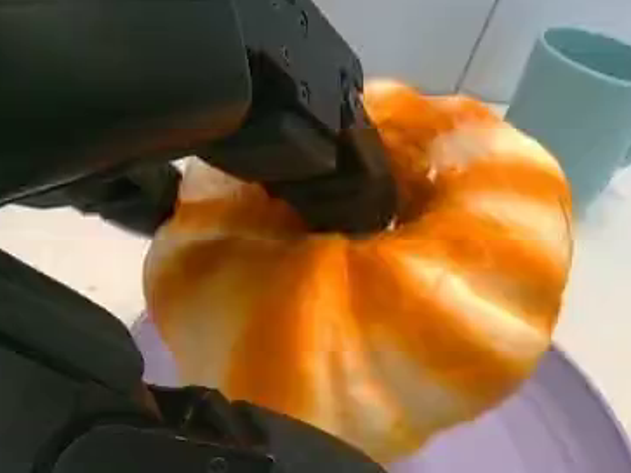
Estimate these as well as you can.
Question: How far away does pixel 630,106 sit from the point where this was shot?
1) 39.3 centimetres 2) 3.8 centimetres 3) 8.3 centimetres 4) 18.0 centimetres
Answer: 1

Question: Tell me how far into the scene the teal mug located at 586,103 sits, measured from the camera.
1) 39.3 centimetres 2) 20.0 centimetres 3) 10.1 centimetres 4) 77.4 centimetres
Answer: 1

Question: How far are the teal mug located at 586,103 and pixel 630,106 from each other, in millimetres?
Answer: 23 millimetres

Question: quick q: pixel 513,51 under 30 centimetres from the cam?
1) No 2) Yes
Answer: 1

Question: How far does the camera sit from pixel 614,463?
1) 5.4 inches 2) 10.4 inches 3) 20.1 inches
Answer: 2

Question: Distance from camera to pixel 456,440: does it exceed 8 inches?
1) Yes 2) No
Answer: 1

